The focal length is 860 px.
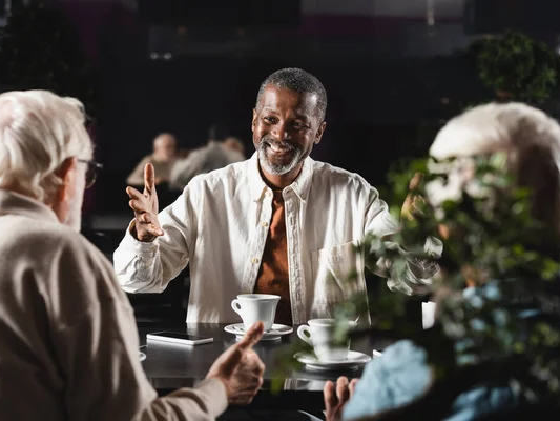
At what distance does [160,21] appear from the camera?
20.3 ft

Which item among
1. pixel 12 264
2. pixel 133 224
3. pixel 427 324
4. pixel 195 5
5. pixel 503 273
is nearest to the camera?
pixel 503 273

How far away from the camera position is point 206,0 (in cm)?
614

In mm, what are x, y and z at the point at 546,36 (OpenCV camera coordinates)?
(1934, -1261, 6262)

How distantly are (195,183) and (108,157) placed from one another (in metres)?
3.35

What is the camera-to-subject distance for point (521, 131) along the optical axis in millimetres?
1393

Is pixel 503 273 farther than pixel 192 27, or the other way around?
pixel 192 27

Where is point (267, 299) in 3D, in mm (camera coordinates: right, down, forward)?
(-34, 241, 2334)

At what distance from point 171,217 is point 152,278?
0.29m

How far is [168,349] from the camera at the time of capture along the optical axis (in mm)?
2217

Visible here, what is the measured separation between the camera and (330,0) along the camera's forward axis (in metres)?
6.26

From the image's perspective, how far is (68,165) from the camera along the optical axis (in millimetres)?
1578

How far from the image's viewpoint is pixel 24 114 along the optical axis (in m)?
1.52

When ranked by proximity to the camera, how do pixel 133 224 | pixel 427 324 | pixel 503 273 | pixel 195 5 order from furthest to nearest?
pixel 195 5, pixel 133 224, pixel 427 324, pixel 503 273

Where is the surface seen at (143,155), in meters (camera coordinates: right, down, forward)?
(-0.99, -0.40, 6.23)

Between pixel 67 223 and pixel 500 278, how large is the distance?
0.92m

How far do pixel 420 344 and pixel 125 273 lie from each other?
176 centimetres

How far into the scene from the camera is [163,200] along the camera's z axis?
19.1 ft

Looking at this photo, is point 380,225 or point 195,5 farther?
point 195,5

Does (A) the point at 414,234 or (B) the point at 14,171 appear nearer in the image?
(A) the point at 414,234

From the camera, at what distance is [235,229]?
9.79 feet

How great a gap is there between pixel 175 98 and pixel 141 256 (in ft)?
12.1

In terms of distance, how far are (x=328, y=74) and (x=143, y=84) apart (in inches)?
52.7
